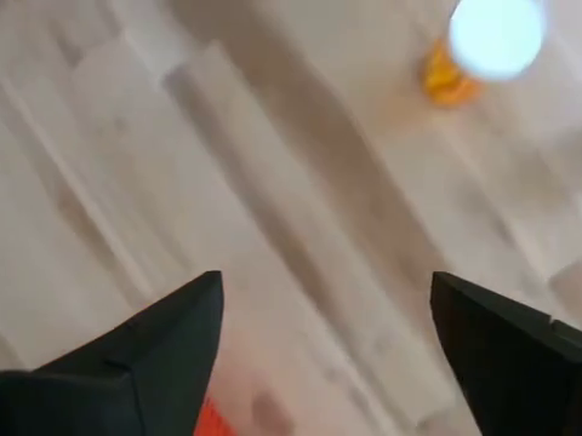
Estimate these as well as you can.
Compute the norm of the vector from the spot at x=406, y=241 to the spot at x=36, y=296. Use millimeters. That's roughly 245 mm.
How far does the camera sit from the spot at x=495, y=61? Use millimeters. That's 183 mm.
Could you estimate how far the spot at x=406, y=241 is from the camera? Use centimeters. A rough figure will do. I'd estimate 25 cm.
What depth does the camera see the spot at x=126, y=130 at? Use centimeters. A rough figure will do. Its depth is about 26 cm.
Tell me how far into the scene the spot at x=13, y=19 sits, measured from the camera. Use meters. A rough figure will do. That's 0.26 m.
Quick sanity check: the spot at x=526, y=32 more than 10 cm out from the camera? Yes
